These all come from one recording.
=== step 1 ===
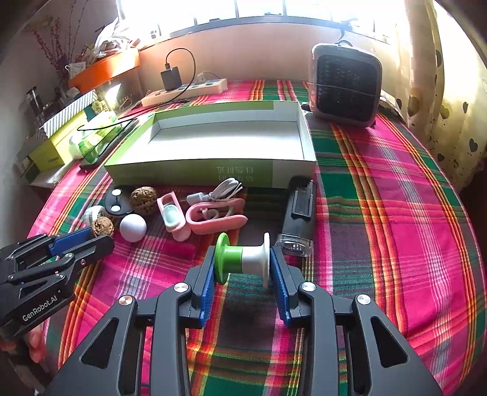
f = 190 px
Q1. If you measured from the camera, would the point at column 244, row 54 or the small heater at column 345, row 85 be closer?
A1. the small heater at column 345, row 85

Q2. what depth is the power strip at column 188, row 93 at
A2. 41.3 cm

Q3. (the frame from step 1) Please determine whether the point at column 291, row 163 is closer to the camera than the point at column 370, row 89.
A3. yes

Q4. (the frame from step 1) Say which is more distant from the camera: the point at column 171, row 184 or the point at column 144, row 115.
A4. the point at column 144, row 115

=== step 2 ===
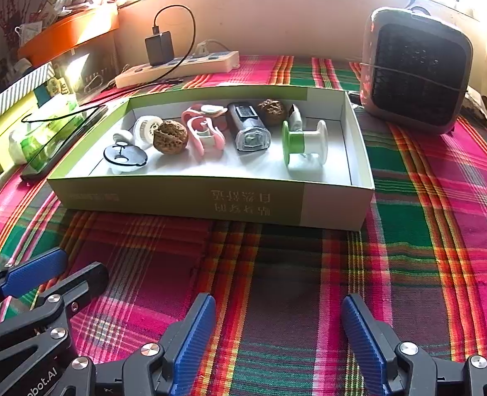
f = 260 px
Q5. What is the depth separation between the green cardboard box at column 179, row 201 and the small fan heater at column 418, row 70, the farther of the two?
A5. 3.1 cm

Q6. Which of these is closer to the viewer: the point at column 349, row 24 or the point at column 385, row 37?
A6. the point at column 385, row 37

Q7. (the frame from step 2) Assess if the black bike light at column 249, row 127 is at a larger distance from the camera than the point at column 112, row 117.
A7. no

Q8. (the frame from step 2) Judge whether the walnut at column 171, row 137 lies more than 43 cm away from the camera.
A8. no

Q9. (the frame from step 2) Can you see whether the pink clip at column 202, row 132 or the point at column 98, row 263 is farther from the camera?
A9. the pink clip at column 202, row 132

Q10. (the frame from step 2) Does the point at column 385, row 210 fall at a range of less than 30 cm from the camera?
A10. yes

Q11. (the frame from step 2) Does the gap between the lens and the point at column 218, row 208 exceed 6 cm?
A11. yes

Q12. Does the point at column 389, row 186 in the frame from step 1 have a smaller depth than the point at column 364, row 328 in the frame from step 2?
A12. no

